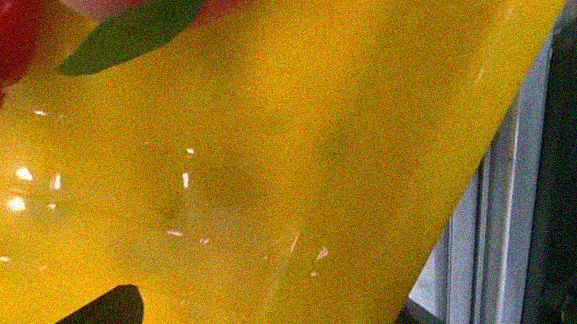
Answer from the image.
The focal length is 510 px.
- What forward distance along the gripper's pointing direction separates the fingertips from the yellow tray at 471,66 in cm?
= 0.7
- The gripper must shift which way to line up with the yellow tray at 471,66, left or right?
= right
